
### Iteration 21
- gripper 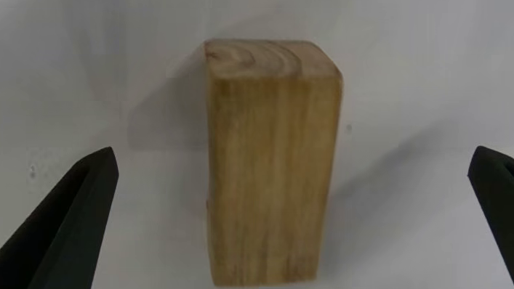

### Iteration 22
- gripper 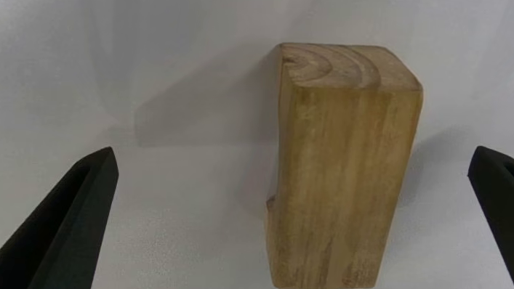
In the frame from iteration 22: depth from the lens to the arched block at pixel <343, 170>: 10.8 centimeters
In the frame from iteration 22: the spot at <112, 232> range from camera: 15.4 centimeters
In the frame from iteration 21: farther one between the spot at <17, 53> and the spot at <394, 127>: the spot at <394, 127>
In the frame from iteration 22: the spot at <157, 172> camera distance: 14.3 centimeters
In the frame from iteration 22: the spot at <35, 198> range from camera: 14.7 centimeters
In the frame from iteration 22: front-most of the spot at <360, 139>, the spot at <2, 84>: the spot at <360, 139>
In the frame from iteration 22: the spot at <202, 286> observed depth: 16.7 centimeters
